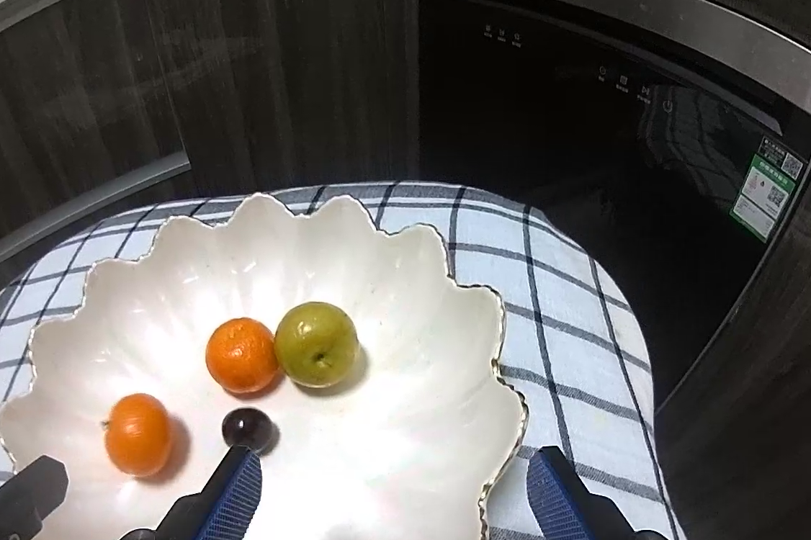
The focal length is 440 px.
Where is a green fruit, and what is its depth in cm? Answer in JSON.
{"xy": [317, 345], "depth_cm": 22.9}
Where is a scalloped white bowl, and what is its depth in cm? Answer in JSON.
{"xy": [369, 524], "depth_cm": 20.0}
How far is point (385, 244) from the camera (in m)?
0.26
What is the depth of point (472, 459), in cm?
18.3
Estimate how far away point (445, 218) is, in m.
0.36
